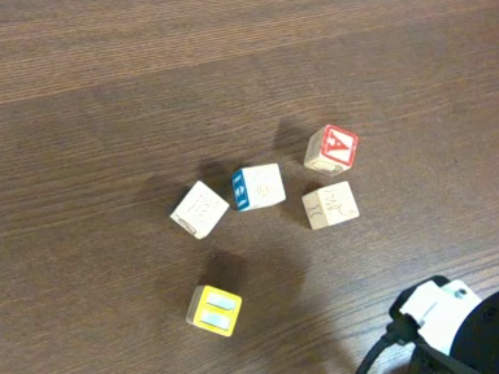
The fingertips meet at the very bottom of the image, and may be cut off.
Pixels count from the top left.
(1) How far in front of the tool tip does the pale block near (196,214) sit along the approach axis, ignoring sideways offset? I need it in cm.
Solution: The fingertips would draw even with the pale block near (196,214) after a forward move of 21.5 cm.
(2) How far in front of the tool tip does the red-and-white cube near (333,143) sit along the approach axis, ignoring sideways offset? I need it in cm.
Solution: The fingertips would draw even with the red-and-white cube near (333,143) after a forward move of 27.4 cm.
(3) How far in front of the tool tip does the yellow-faced cube near (215,307) sit along the approach axis, ignoring sideways offset? I need it in cm.
Solution: The fingertips would draw even with the yellow-faced cube near (215,307) after a forward move of 17.8 cm.
(4) Should the end effector go left or right so it's aligned with the red-and-white cube near (333,143)?
Solution: To center on the red-and-white cube near (333,143), the arm must translate right.
(5) How far is the pale block near (196,214) displaced sideways from the gripper fingers? I need it in cm.
Solution: The left/right gap between the gripper fingers and the pale block near (196,214) measures 0.4 cm left.
